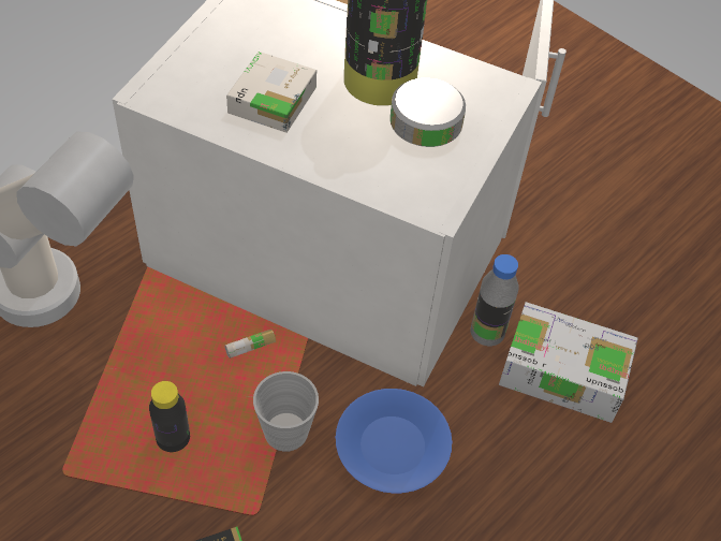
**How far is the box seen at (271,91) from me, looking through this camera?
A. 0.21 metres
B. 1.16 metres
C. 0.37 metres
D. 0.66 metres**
B

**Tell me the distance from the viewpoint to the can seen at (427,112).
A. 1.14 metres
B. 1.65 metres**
A

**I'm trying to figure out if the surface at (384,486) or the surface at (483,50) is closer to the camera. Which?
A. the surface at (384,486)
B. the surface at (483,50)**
A

